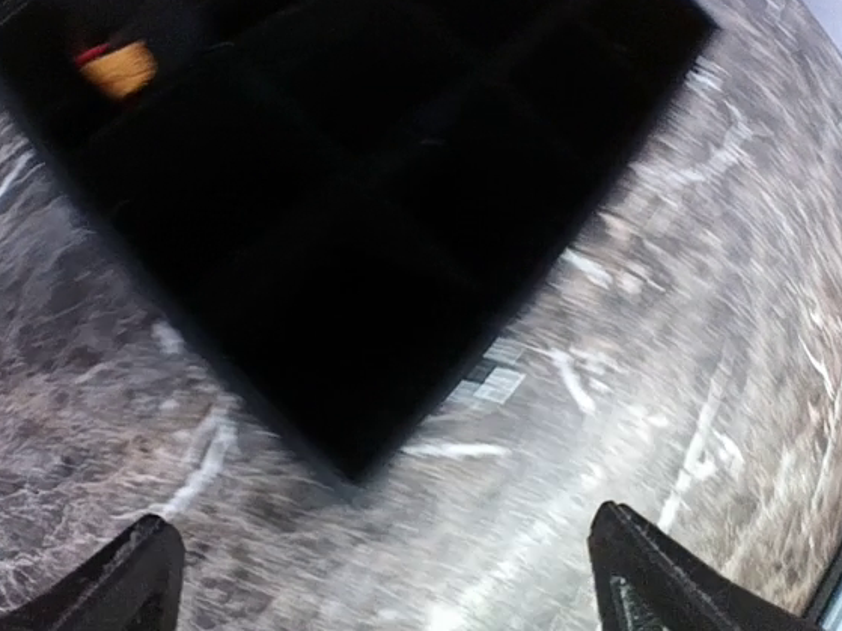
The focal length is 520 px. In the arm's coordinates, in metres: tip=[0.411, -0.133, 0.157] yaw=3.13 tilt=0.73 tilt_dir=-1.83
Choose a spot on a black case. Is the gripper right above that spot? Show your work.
Black case: pixel (399, 97)
Spot straight below the gripper: (346, 500)
Gap right in the picture ≈ 0.029 m
Gap up in the picture ≈ 0.167 m
Picture right, in the arm's axes = (cos(yaw), sin(yaw)) = (cos(3.13), sin(3.13)) = (-1.000, 0.012)
Picture up, in the arm's axes = (-sin(yaw), cos(yaw)) = (-0.012, -1.000)
Move = gap right · picture right + gap up · picture up = 0.029 · (-1.000, 0.012) + 0.167 · (-0.012, -1.000) = (-0.031, -0.167) m
New position = tip + move = (0.411, -0.133) + (-0.031, -0.167) = (0.380, -0.300) m
Length of the move = √((-0.031)² + (-0.167)²) = 0.170 m
Lined up (within 0.02 m)? 0.170 ≥ 0.02, so no
